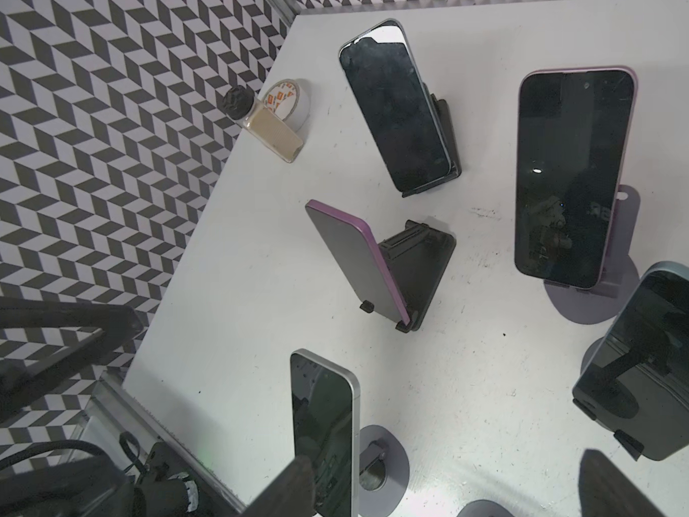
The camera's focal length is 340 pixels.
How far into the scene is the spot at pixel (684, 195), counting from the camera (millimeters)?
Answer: 254 mm
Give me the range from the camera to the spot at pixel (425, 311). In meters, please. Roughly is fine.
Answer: 0.37 m
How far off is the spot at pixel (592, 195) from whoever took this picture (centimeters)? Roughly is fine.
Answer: 20 cm
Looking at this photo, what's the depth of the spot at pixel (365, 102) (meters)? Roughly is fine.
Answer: 0.37 m
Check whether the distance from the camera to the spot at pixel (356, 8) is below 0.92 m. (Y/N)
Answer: Y
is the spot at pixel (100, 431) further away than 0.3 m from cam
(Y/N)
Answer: Y
